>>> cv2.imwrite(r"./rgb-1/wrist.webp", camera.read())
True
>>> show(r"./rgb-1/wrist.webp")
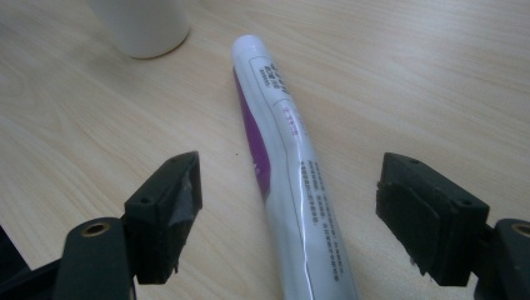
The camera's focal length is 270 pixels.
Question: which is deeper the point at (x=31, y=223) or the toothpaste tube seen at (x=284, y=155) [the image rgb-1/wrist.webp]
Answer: the point at (x=31, y=223)

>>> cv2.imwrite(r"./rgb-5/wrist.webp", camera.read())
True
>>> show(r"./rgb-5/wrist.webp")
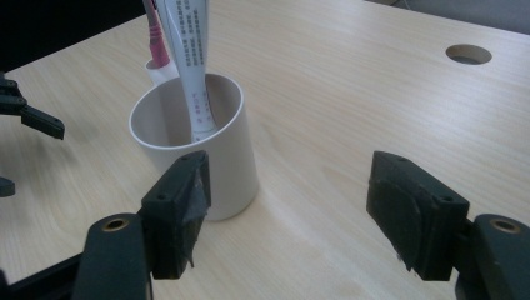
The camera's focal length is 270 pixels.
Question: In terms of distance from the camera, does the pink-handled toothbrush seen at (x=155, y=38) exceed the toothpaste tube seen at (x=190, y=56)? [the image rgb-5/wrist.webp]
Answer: yes

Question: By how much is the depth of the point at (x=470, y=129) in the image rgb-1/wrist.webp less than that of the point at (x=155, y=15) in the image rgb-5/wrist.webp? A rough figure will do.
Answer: 28 mm

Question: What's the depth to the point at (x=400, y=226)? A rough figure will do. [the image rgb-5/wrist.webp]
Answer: 82 mm

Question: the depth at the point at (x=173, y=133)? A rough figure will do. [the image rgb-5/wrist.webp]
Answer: 215 mm

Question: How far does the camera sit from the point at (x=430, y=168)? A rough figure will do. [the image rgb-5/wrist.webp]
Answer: 240 mm

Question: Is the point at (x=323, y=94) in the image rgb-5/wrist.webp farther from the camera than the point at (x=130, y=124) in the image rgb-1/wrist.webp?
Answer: yes

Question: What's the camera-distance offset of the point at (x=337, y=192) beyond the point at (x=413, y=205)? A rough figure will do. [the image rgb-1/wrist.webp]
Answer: 76 mm

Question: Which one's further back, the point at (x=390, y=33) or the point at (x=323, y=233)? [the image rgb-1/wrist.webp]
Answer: the point at (x=390, y=33)

